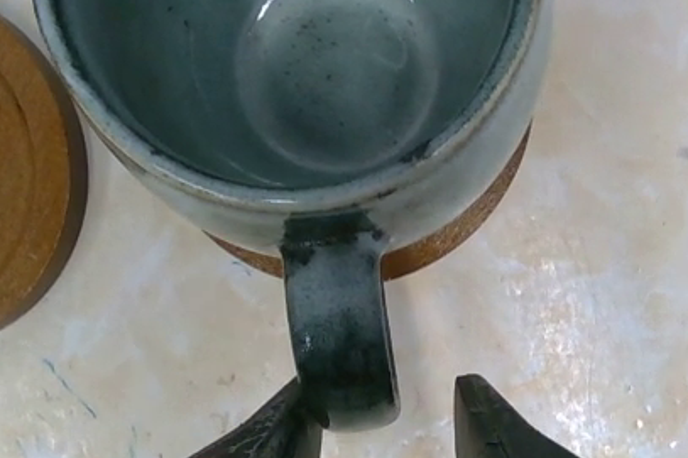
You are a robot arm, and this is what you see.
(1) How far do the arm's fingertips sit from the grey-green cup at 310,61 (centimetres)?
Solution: about 9.4 centimetres
